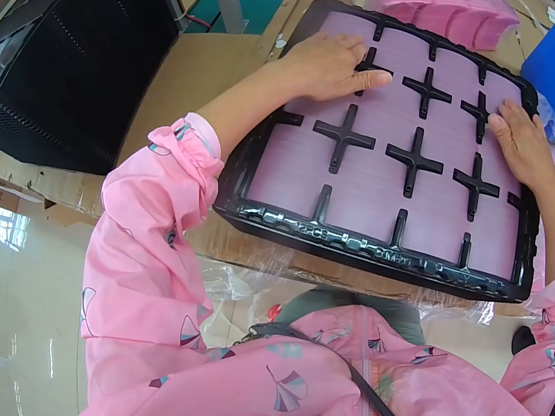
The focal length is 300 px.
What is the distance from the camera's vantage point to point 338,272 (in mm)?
388

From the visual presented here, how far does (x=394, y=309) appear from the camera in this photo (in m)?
0.522

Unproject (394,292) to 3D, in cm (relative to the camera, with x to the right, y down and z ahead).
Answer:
(16.1, 11.8, 37.7)

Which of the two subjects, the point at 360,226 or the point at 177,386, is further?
the point at 360,226

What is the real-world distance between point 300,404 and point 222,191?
21.0cm

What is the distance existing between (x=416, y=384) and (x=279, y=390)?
0.140 meters

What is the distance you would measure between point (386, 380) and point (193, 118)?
317 mm

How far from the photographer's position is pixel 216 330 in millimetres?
1082

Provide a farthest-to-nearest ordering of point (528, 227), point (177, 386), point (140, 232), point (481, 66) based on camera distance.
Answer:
point (481, 66) → point (528, 227) → point (140, 232) → point (177, 386)

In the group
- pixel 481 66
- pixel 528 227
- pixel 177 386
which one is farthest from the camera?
pixel 481 66

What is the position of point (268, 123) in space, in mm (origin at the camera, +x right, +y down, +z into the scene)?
(-11, -89, 306)

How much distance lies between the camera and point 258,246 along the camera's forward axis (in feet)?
1.328

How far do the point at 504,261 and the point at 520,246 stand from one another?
0.032m

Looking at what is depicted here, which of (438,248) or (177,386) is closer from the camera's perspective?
(177,386)

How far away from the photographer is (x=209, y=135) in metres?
0.237

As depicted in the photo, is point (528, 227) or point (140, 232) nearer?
point (140, 232)

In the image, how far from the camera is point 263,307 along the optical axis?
109.8 centimetres

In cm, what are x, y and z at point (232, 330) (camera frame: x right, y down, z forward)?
(-19.4, 47.7, 109.4)

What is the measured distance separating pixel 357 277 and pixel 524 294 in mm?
223

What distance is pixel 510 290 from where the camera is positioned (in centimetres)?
24.1

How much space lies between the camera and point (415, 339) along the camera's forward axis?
0.494 meters

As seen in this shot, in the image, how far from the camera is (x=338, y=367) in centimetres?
25.8

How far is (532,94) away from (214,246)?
53.6 cm
